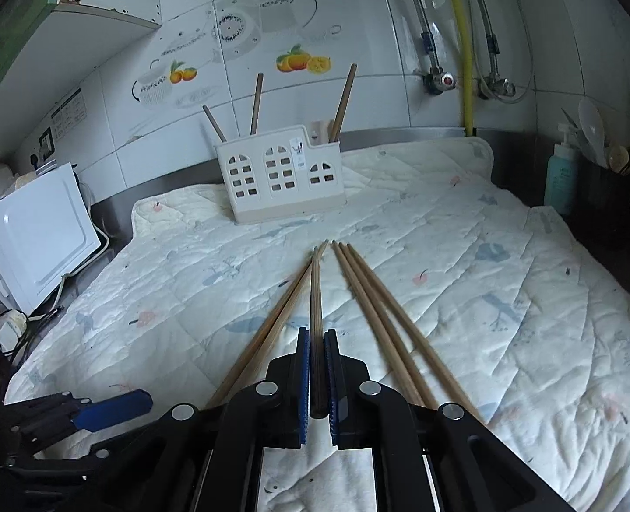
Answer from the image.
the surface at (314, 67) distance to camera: 41.2 centimetres.
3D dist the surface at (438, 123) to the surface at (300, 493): 57.7 centimetres.
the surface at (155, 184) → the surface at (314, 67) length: 42.0 centimetres.
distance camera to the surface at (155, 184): 52.1 centimetres.
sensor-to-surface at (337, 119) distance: 35.6 centimetres.
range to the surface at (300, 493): 9.8 centimetres.
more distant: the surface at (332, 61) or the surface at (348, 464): The surface at (332, 61).
